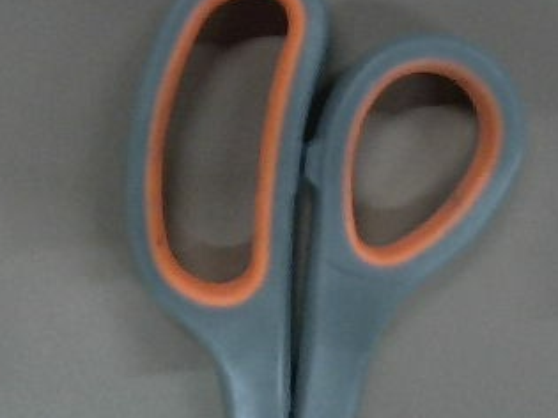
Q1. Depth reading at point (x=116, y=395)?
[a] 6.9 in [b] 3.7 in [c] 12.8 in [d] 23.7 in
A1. [a]

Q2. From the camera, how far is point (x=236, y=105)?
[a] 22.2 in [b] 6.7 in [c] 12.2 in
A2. [b]

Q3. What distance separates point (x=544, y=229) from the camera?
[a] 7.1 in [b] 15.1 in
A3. [a]

